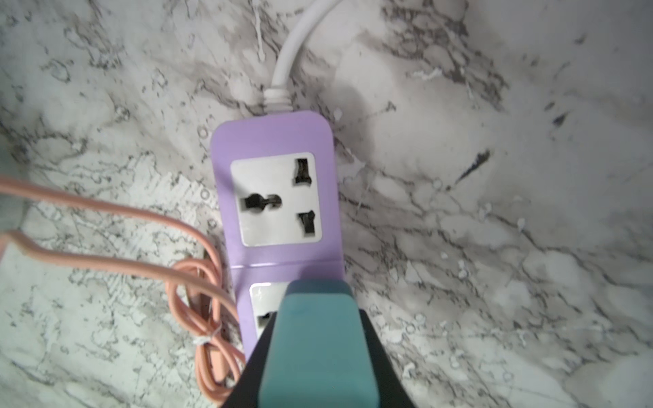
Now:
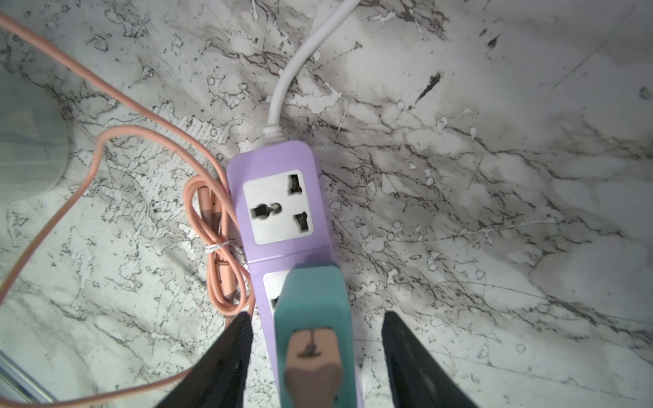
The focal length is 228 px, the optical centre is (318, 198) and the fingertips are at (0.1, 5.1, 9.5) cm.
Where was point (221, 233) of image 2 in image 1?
[213, 316]
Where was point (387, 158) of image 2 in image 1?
[414, 243]
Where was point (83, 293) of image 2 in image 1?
[50, 357]
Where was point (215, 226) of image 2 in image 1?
[205, 307]
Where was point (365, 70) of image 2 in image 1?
[398, 138]
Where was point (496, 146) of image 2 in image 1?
[546, 242]
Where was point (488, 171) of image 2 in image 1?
[532, 269]
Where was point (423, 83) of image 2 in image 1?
[468, 160]
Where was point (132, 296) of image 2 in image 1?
[107, 365]
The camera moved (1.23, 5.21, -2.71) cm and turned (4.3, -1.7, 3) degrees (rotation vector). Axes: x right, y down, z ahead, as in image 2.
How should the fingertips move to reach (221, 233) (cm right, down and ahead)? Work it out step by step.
Match in image 1: (213, 316)
Lens distortion: small
With the camera's turn undone = (213, 316) rotated by (-4.3, 1.7, -3) degrees = (224, 342)
Parallax in y = 342 - 233 = 109 px
Pixels from centre = 342 - 198 = 144 px
Depth = (focal length * move down - pixels from centre * move ahead) / parallax = (228 * 5.21 - 144 * (-2.71)) / 109 = (1187.88 - (-390.24)) / 109 = 1578.12 / 109 = 14.5 cm
Right of the camera = (x - centre x) * depth / focal length = (221 - 318) * 14.5 / 228 = -6.2 cm
Down from the camera = (y - centre y) * depth / focal length = (233 - 198) * 14.5 / 228 = 2.2 cm
Offset = (right, down, depth) - fingertips = (-6.2, 2.2, 14.5) - (0.1, 5.1, 9.5) = (-6.3, -2.9, 5.0) cm
Between the fingers? no
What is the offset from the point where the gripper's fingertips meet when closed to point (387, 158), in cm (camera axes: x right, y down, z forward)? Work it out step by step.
Match in image 1: (414, 243)
Lens distortion: small
With the camera's turn undone = (414, 243) rotated by (-4.3, 1.7, -3) degrees = (427, 256)
Parallax in y = 256 - 158 = 98 px
Pixels from centre = 256 - 198 = 58 px
Depth = (focal length * move down - pixels from centre * move ahead) / parallax = (228 * 5.21 - 58 * (-2.71)) / 98 = (1187.88 - (-157.18)) / 98 = 1345.06 / 98 = 13.7 cm
Right of the camera ≈ 4.2 cm
Down from the camera ≈ -2.2 cm
Offset = (right, down, depth) - fingertips = (4.2, -2.2, 13.7) - (0.1, 5.1, 9.5) = (4.1, -7.3, 4.2) cm
Between the fingers? no
